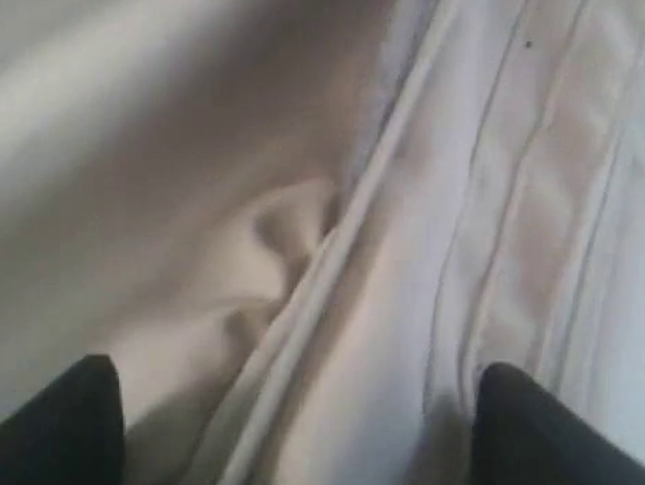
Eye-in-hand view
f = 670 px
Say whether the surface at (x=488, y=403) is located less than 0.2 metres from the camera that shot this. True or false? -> true
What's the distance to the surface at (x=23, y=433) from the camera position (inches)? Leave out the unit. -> 3.5
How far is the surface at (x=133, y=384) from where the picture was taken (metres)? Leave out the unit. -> 0.134
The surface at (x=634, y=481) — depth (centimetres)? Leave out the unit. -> 8.3
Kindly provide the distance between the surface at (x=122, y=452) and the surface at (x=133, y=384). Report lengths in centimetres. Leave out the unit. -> 1.9
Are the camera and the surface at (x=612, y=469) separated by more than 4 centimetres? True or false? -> true
